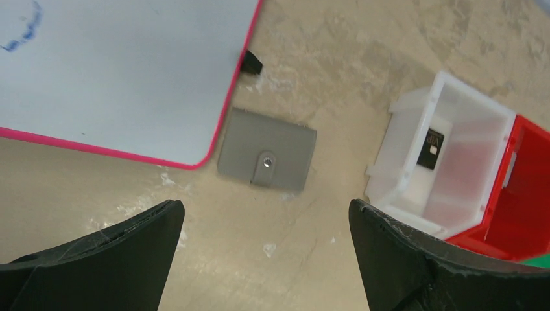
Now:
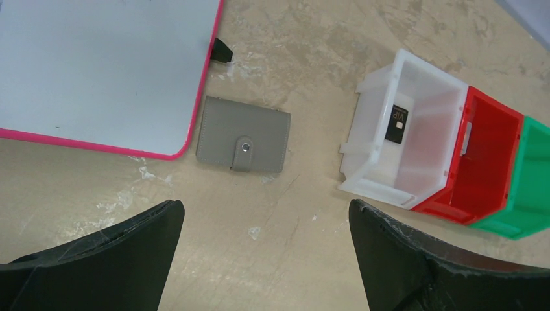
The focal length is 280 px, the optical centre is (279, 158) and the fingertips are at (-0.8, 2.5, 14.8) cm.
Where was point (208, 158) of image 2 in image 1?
[229, 170]
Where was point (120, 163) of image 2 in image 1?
[143, 168]
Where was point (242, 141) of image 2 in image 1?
[264, 156]
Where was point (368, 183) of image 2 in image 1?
[393, 210]
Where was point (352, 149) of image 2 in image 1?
[379, 172]
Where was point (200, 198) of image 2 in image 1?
[218, 209]
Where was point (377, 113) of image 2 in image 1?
[410, 136]
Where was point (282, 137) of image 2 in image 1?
[306, 154]
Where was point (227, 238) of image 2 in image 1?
[241, 253]
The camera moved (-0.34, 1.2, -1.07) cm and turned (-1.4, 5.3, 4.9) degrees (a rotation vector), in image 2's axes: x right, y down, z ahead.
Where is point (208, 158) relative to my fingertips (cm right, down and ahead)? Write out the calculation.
Same point in image 1: (229, 170)
Lens distortion: small
Without the rotation = (229, 170) rotated by (1.4, -5.3, -4.9) degrees = (203, 169)
Disparity in y = 169 - 158 = 11 px
Pixels from centre = 169 - 158 = 11 px
Depth = (focal length × move down - pixels from centre × move ahead) / disparity = (280 × 1.2 - 11 × (-1.07)) / 11 = (336 - (-11.77)) / 11 = 347.77 / 11 = 31.6 cm
Right of the camera = (x - centre x) × depth / focal length = (208 - 279) × 31.6 / 280 = -8.0 cm
Down from the camera = (y - centre y) × depth / focal length = (158 - 158) × 31.6 / 280 = 0.0 cm
Offset = (right, down, depth) - fingertips = (-8.0, 0.0, 31.6) - (-0.8, 2.5, 14.8) = (-7.2, -2.5, 16.8) cm
If I closed now, would that point be between the fingertips? no
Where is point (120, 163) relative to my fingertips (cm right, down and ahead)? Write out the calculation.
Same point in image 1: (143, 168)
Lens distortion: small
Without the rotation = (143, 168) rotated by (1.4, -5.3, -4.9) degrees = (111, 175)
Disparity in y = 175 - 163 = 12 px
Pixels from centre = 175 - 158 = 17 px
Depth = (focal length × move down - pixels from centre × move ahead) / disparity = (280 × 1.2 - 17 × (-1.07)) / 12 = (336 - (-18.19)) / 12 = 354.19 / 12 = 29.5 cm
Right of the camera ≈ -16.9 cm
Down from the camera ≈ 0.6 cm
Offset = (right, down, depth) - fingertips = (-16.9, 0.6, 29.5) - (-0.8, 2.5, 14.8) = (-16.1, -1.9, 14.7) cm
If I closed now, would that point be between the fingertips? no
